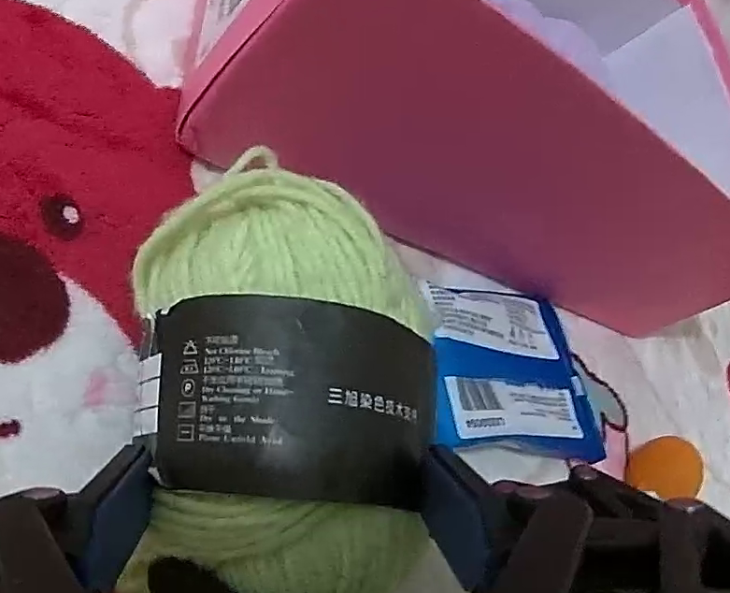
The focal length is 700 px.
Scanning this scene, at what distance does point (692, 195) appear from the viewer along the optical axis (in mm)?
243

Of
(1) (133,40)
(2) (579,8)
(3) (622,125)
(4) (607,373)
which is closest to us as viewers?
(3) (622,125)

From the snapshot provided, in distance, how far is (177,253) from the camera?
0.148 m

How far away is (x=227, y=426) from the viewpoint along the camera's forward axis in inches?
5.13

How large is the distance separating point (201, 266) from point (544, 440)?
0.170m

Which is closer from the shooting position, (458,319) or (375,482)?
(375,482)

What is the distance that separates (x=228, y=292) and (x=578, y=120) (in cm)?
12.7

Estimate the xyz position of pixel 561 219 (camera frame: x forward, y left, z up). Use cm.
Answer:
(26.1, -7.6, 2.9)

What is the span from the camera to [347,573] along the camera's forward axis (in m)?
0.138

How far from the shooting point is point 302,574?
5.28 inches

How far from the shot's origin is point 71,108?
201 mm

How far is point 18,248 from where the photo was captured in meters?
0.174

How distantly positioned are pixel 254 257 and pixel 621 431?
252mm

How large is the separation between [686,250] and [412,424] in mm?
193

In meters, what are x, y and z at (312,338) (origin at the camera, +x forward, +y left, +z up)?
(0.136, 0.010, -0.008)

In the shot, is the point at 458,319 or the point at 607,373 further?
the point at 607,373

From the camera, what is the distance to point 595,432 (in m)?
0.298

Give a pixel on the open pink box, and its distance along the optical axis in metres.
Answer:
[508, 114], 0.206 metres
